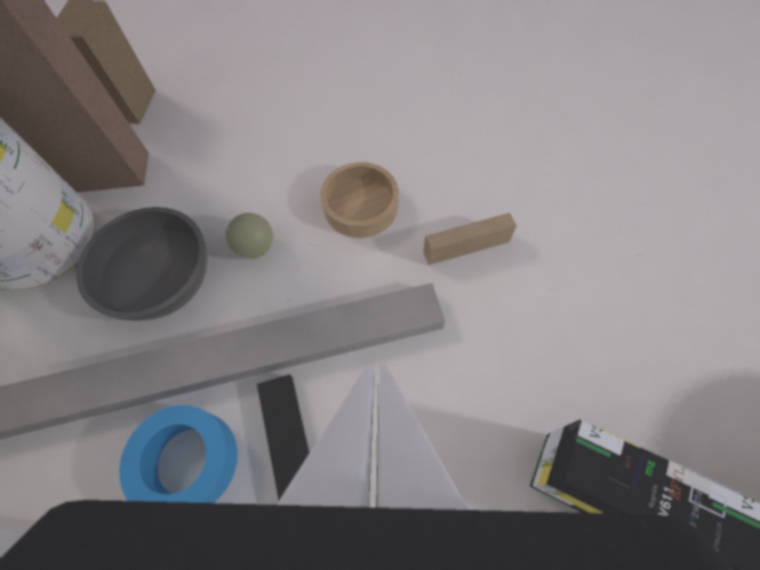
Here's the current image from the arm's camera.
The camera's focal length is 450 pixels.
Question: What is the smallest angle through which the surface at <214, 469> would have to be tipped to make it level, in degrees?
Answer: Approximately 1°.

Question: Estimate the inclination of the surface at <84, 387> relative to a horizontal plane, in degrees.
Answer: Approximately 0°.

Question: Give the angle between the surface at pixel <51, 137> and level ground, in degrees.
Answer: Approximately 90°.

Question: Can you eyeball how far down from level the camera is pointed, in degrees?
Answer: Approximately 64°.

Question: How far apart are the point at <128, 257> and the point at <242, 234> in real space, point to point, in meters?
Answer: Approximately 0.08 meters.

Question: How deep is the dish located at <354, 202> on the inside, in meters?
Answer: Approximately 0.01 meters.

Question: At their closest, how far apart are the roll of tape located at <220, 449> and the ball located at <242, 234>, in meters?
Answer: Approximately 0.09 meters.

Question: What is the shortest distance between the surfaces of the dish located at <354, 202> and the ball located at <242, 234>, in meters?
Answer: Approximately 0.03 meters.

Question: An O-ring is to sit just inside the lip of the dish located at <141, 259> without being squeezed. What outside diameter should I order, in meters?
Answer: Approximately 0.07 meters.

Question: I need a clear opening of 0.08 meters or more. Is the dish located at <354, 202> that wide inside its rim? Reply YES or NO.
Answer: NO.

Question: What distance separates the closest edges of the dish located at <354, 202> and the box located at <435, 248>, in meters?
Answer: Approximately 0.03 meters.

